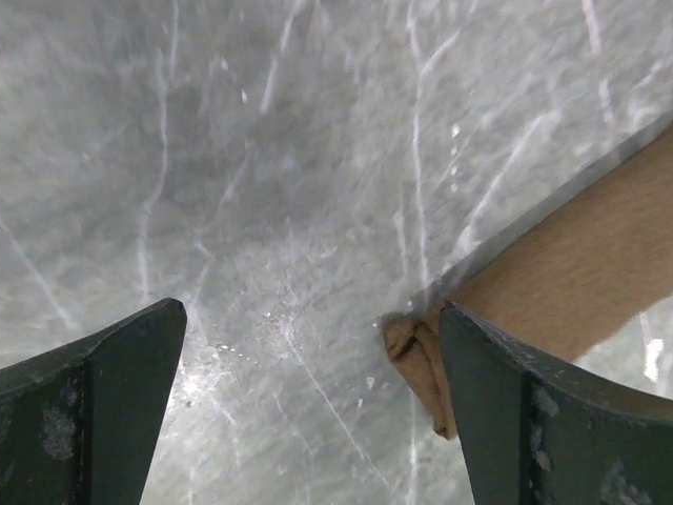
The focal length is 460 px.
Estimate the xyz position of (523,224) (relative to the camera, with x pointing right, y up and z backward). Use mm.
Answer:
(109, 16, -266)

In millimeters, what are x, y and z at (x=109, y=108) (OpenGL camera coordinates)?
(-97, 62, -192)

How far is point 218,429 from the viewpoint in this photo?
23.2 cm

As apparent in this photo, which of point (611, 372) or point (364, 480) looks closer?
point (364, 480)

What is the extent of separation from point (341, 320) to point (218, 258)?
7.2cm

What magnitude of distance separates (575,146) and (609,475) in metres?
0.250

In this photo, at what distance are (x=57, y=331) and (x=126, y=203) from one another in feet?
0.217

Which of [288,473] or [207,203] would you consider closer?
[207,203]

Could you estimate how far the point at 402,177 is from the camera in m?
0.238

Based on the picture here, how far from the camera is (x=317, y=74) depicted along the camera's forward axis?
0.216 metres

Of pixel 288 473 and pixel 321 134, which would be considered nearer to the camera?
pixel 321 134

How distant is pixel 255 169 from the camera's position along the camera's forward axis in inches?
8.46

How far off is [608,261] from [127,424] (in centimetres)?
25.2

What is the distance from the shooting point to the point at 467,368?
118 mm

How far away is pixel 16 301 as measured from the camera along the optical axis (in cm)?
19.3

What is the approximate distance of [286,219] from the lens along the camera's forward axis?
0.733ft

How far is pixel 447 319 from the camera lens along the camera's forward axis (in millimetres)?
137
